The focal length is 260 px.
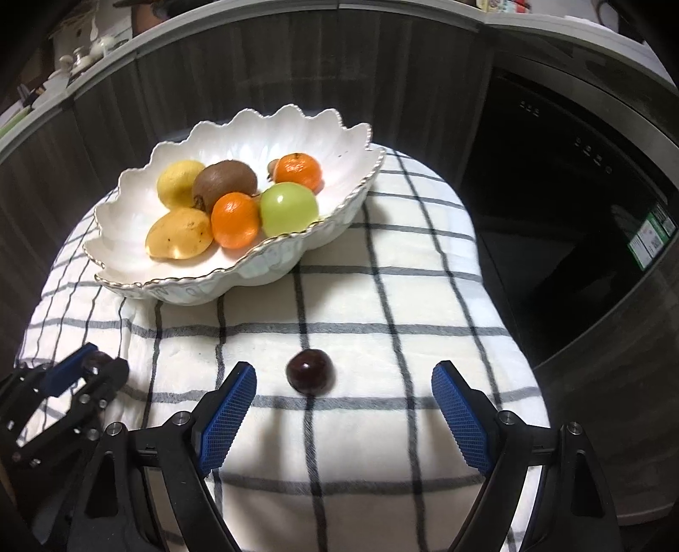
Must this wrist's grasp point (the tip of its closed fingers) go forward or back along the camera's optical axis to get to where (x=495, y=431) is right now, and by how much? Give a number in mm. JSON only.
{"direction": "back", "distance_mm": 66}

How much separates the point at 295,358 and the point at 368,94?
2.297 ft

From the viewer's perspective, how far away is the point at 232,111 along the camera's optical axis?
56.8 centimetres

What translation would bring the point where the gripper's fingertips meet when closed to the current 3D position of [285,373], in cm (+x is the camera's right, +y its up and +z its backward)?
(-3.5, -1.1, -1.7)

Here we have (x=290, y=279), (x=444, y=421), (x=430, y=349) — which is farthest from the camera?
(x=290, y=279)

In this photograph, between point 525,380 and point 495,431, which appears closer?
point 495,431

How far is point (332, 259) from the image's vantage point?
0.213 metres

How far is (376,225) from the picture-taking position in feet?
0.779

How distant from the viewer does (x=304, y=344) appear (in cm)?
17.0

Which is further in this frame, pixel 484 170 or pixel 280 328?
pixel 484 170

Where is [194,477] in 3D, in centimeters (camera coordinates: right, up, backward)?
(-3.9, -4.8, -4.7)

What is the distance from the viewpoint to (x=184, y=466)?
49 mm

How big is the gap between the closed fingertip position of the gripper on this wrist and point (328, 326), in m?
0.052

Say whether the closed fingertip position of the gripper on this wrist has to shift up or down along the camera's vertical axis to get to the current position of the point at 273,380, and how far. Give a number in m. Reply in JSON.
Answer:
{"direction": "down", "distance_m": 0.019}

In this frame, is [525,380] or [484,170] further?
[484,170]

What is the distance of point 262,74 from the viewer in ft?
1.588

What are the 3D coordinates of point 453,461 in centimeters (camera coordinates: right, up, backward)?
(6.6, -10.2, -12.4)

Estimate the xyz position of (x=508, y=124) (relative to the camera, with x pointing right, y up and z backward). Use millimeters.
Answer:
(386, 394, -430)

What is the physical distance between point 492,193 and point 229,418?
77.2 cm

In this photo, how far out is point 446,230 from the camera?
237 mm

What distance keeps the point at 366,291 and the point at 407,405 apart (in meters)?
0.087

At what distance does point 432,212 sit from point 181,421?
0.268 meters

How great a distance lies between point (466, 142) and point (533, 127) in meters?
0.314

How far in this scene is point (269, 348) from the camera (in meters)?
0.168

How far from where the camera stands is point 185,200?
21.8 cm

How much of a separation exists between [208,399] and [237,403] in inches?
0.57

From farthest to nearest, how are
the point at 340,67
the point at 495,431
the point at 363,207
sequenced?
the point at 340,67
the point at 363,207
the point at 495,431
